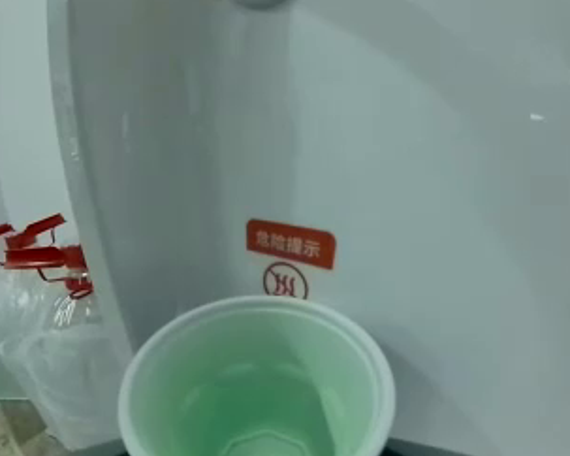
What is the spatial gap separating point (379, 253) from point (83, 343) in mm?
331

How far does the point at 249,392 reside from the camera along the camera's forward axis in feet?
0.280

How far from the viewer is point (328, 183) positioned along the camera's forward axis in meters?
0.091

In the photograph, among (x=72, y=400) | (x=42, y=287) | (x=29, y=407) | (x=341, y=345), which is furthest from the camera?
(x=29, y=407)

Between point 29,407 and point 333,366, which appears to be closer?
point 333,366

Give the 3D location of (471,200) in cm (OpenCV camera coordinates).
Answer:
(5.0, -0.9, 7.2)

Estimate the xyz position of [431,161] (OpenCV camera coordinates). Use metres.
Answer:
(0.040, -0.019, 0.075)

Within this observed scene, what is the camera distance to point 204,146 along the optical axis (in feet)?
0.361

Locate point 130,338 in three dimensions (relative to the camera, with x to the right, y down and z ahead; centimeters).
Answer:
(-7.7, 5.3, 12.2)

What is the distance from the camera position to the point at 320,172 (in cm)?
9.1

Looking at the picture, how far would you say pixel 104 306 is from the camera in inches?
4.87

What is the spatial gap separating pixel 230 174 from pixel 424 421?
0.118m

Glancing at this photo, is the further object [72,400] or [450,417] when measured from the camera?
[72,400]

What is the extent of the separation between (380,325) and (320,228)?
0.124 ft

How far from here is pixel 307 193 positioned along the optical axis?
94mm

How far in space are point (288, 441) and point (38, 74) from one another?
34.58 inches

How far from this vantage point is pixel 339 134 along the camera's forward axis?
3.39 inches

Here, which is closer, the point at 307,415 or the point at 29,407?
the point at 307,415

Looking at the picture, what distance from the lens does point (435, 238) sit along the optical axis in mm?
78

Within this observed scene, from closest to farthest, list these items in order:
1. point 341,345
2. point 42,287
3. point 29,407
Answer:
point 341,345 → point 42,287 → point 29,407

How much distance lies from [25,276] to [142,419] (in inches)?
22.10

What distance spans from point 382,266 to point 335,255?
0.016 metres

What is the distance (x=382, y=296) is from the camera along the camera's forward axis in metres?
0.088
